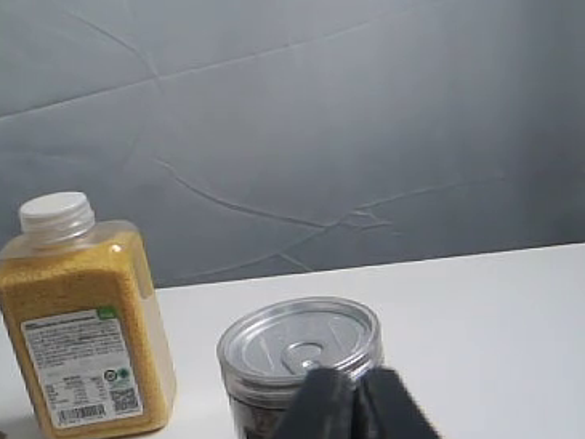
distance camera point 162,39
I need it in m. 0.884 m
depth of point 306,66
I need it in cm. 88.1 cm
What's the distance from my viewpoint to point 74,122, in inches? 36.5 in
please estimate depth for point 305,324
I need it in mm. 369 mm
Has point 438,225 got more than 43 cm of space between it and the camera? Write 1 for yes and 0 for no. 1
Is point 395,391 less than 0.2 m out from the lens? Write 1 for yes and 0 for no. 1
